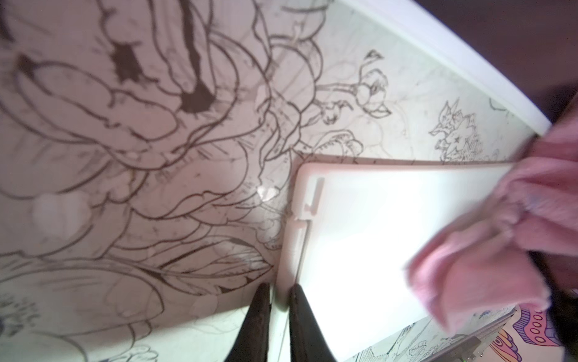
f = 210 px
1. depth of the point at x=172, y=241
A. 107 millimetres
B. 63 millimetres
B
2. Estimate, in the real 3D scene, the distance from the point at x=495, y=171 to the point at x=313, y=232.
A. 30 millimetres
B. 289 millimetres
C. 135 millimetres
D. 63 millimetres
C
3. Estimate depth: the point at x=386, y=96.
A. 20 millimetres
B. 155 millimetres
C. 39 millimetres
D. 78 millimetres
D
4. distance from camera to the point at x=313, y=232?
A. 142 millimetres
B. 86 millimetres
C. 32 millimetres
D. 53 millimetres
B
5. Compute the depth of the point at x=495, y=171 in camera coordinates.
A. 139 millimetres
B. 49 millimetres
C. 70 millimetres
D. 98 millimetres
A
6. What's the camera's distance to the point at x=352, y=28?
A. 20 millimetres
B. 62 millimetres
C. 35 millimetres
B
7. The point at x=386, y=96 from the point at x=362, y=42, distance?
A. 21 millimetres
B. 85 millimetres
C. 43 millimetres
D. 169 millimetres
A
